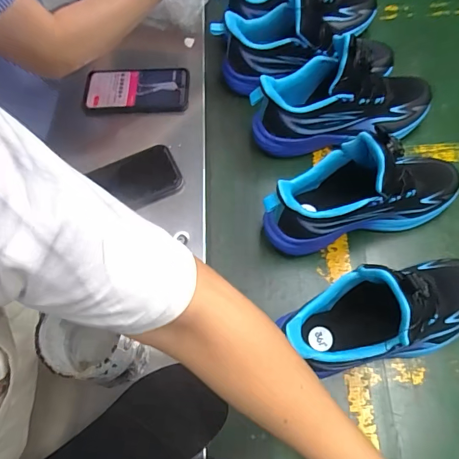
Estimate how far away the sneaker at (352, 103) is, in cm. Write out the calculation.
Opposite edges: (252, 120), (431, 89)
True size across the view ≈ 24.8 cm
Apparent size = √((431 - 252)² + (120 - 89)²) = 182 px
Focal length ≈ 400 px
Distance from the camera = focal length × true size / apparent size = 400 × 24.8 / 182 = 54.5 cm
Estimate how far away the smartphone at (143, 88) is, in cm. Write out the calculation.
Opposite edges: (84, 93), (189, 90)
True size across the view ≈ 16.5 cm
Apparent size = √((189 - 84)² + (93 - 90)²) = 105 px
Distance from the camera = focal length × true size / apparent size = 400 × 16.5 / 105 = 62.9 cm
